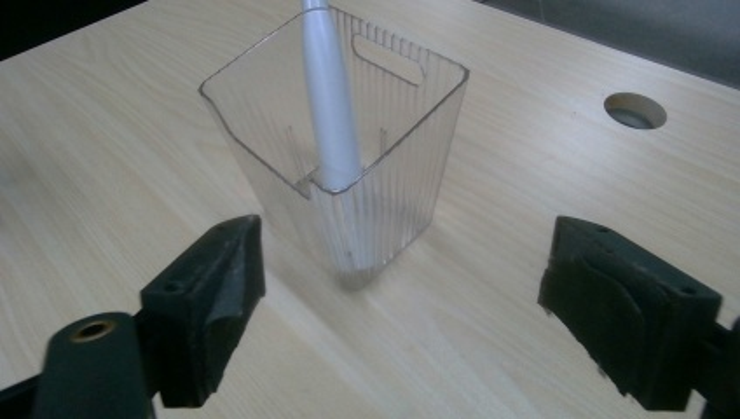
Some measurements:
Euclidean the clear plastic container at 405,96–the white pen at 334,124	4 centimeters
